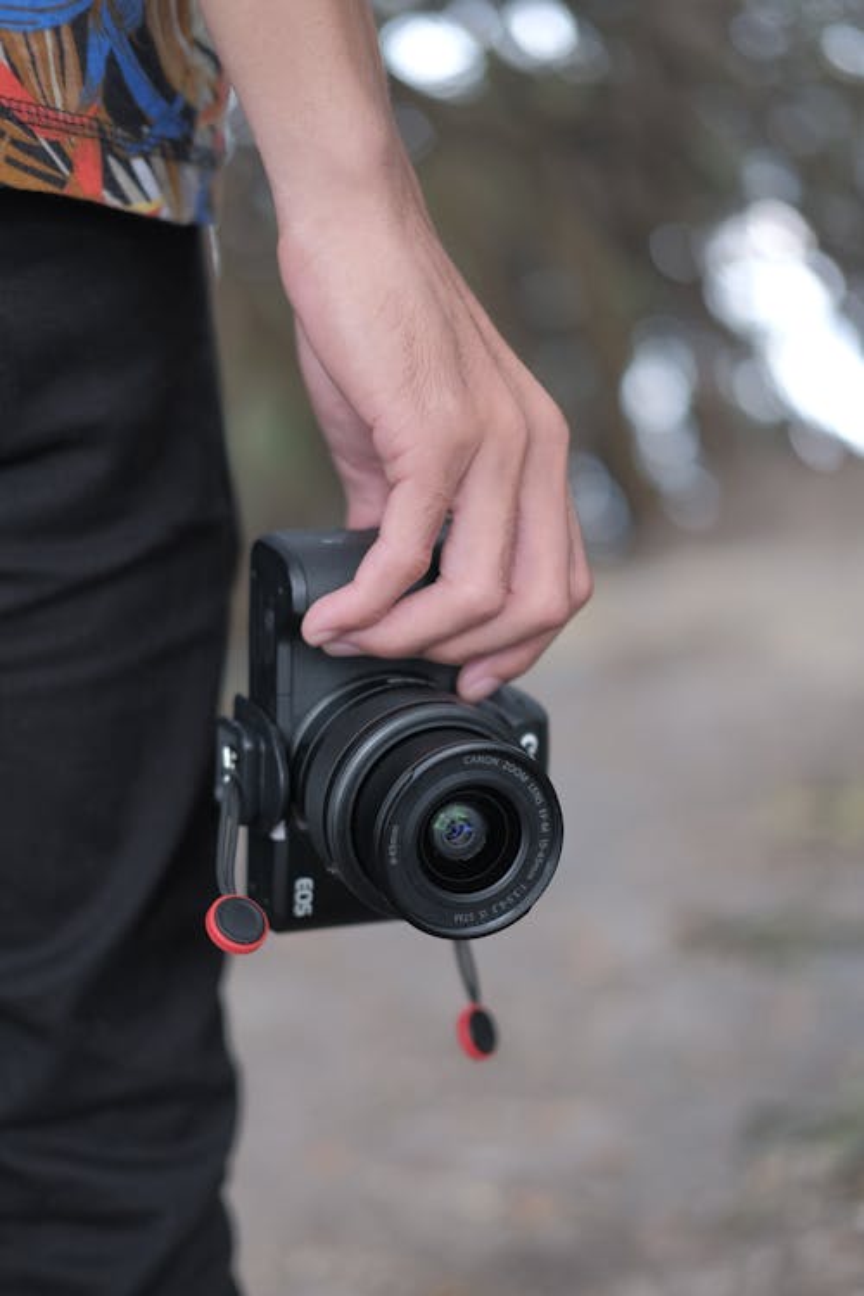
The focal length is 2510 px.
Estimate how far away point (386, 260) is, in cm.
60.0
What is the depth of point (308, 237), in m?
0.602
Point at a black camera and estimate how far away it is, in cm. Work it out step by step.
Position in the image: (377, 773)
Opposite edges: (253, 552), (498, 928)
Span in pixels = √((498 − 253)² + (928 − 552)²) = 449 px
Real span ≈ 11.5 cm
Distance from the camera = focal length × real span / span in pixels = 2510 × 11.5 / 449 = 64.3 cm
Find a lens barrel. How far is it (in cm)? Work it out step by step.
Position in the image: (429, 807)
Opposite edges: (322, 714), (533, 901)
Span in pixels = √((533 − 322)² + (901 − 714)²) = 282 px
Real span ≈ 7.0 cm
Distance from the camera = focal length × real span / span in pixels = 2510 × 7.0 / 282 = 62.3 cm
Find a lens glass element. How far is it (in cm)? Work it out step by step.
Position in the image: (470, 842)
Opposite edges: (431, 880), (508, 802)
Span in pixels = √((508 − 431)² + (880 − 802)²) = 110 px
Real span ≈ 2.8 cm
Distance from the camera = focal length × real span / span in pixels = 2510 × 2.8 / 110 = 63.9 cm
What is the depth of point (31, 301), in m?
0.625
